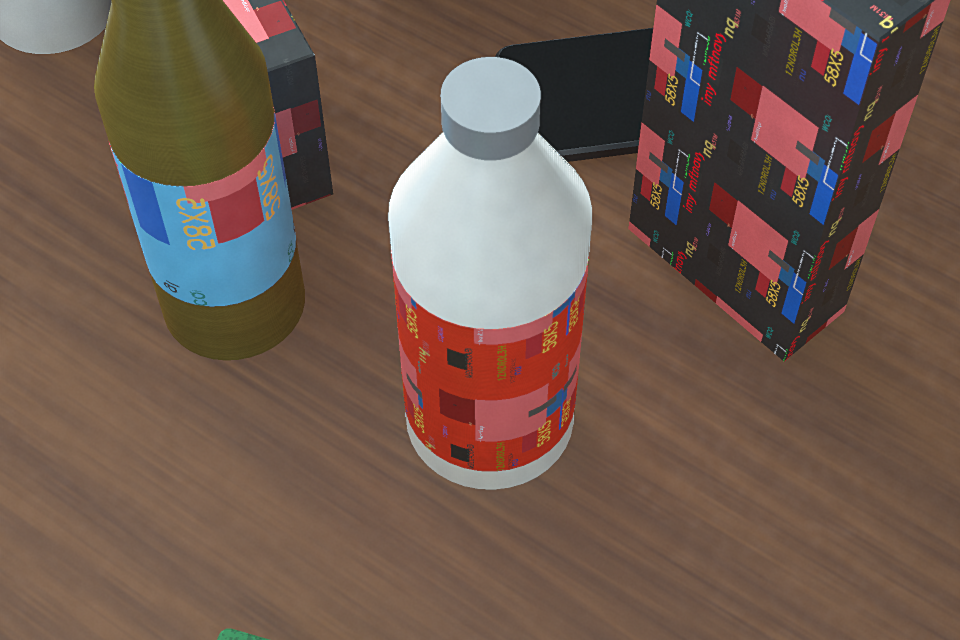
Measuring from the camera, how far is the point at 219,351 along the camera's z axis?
2.105ft

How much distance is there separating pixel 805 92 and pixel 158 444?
285 mm

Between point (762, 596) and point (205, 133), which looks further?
point (762, 596)

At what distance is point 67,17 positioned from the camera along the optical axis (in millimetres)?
727

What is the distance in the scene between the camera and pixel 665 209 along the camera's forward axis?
0.648 m

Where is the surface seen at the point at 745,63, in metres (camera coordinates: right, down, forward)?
(0.092, -0.089, 0.548)

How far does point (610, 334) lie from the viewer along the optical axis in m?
0.653

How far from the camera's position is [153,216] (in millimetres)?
572

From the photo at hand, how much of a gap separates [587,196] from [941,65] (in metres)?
0.289

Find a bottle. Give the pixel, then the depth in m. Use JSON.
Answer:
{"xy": [490, 283], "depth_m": 0.500}

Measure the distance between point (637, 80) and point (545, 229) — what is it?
241mm

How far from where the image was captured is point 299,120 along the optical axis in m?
0.645

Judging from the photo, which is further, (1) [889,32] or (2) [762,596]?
(2) [762,596]

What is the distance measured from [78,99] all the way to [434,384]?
0.267 meters

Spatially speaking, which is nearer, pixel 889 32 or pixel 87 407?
pixel 889 32

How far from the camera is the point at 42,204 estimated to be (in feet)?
2.270

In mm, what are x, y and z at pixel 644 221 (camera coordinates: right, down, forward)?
(70, -42, 668)

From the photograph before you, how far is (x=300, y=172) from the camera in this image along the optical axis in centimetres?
67.2
